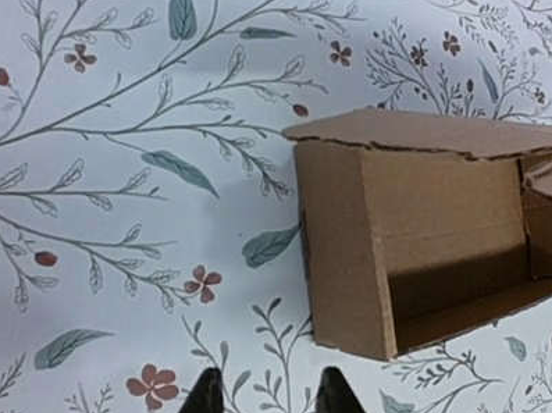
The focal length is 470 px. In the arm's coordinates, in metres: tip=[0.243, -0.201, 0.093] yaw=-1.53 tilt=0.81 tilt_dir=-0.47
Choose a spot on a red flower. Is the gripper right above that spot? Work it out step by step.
Red flower: at (156, 384)
Where the gripper would land: (164, 331)
Offset right in the image ≈ -0.004 m
Offset up in the image ≈ -0.022 m
Image right, in the arm's axes = (cos(yaw), sin(yaw)) = (cos(-1.53), sin(-1.53)) = (0.041, -0.999)
Image up, in the arm's axes = (-sin(yaw), cos(yaw)) = (0.999, 0.041)
Move = offset right * image right + offset up * image up = -0.004 * (0.041, -0.999) + (-0.022) * (0.999, 0.041) = (-0.022, 0.003) m
Goal = tip + move = (0.243, -0.201) + (-0.022, 0.003) = (0.221, -0.198) m
Distance to move = sqrt((-0.022)^2 + 0.003^2) = 0.022 m
Lined up (within 0.02 m)? 0.022 >= 0.02, so no
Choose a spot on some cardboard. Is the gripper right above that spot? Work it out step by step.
Cardboard: at (447, 221)
Where the gripper would land: (164, 331)
Offset right in the image ≈ 0.154 m
Offset up in the image ≈ 0.048 m
Image right, in the arm's axes = (cos(yaw), sin(yaw)) = (cos(-1.53), sin(-1.53)) = (0.041, -0.999)
Image up, in the arm's axes = (-sin(yaw), cos(yaw)) = (0.999, 0.041)
Move = offset right * image right + offset up * image up = 0.154 * (0.041, -0.999) + 0.048 * (0.999, 0.041) = (0.054, -0.152) m
Goal = tip + move = (0.243, -0.201) + (0.054, -0.152) = (0.297, -0.353) m
Distance to move = sqrt(0.054^2 + (-0.152)^2) = 0.161 m
Lined up (within 0.02 m)? 0.161 >= 0.02, so no
